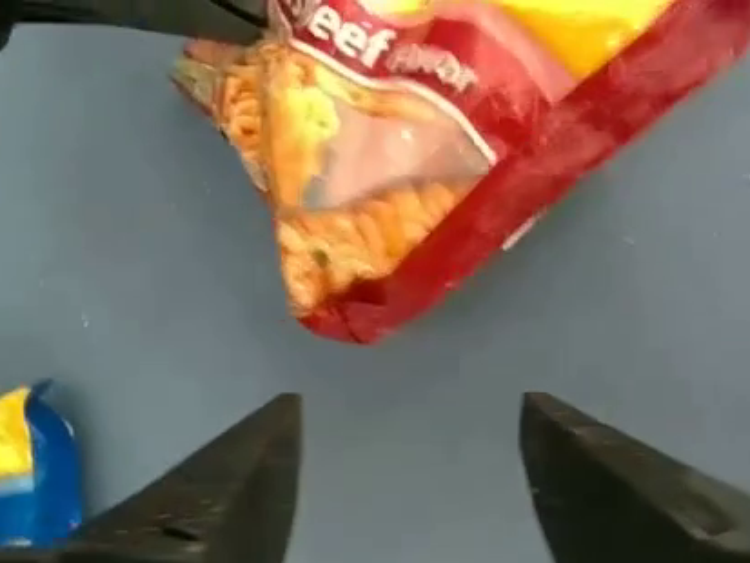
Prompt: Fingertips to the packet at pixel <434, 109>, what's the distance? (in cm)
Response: 6.8

